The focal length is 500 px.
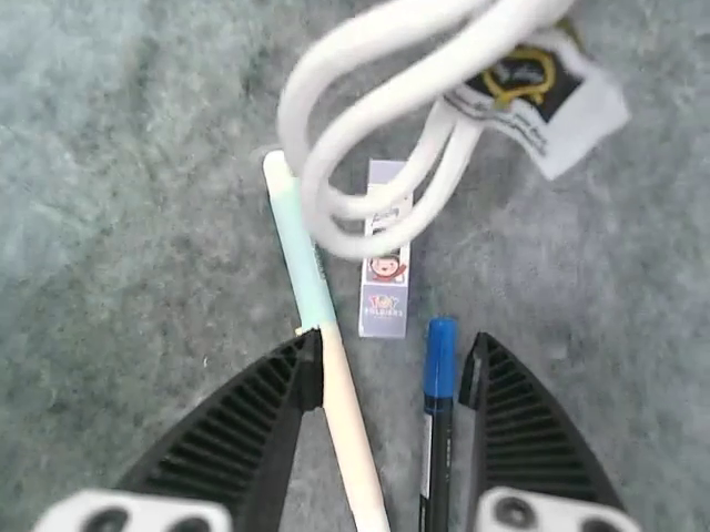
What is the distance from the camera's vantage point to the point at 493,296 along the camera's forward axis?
0.589 feet

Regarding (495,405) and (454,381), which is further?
(454,381)

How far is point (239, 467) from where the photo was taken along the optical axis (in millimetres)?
88

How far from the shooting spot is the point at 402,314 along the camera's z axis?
0.551 feet

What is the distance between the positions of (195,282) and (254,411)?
9.1 centimetres

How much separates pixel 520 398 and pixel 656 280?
10.6cm

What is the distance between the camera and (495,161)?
0.180m

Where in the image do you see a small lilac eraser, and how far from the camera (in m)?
[385, 273], 0.166 m

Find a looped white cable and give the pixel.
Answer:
(367,122)

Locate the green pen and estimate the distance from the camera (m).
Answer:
(313, 277), 0.178 m

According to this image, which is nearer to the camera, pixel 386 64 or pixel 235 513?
pixel 235 513

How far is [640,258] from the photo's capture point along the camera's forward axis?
0.588 ft

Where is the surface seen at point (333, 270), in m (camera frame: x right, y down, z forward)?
(-0.011, 0.001, 0.180)

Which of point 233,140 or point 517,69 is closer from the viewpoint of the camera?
point 517,69

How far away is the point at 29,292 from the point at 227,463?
138mm

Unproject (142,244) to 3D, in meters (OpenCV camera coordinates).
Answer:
(-0.080, -0.008, 0.182)

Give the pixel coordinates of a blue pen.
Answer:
(438, 378)

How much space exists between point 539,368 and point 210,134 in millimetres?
146

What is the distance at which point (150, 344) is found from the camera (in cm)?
18.1

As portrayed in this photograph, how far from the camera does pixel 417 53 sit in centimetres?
18.0

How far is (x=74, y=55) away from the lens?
0.183 meters

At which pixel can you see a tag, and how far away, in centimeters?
[545,100], 9.8 centimeters
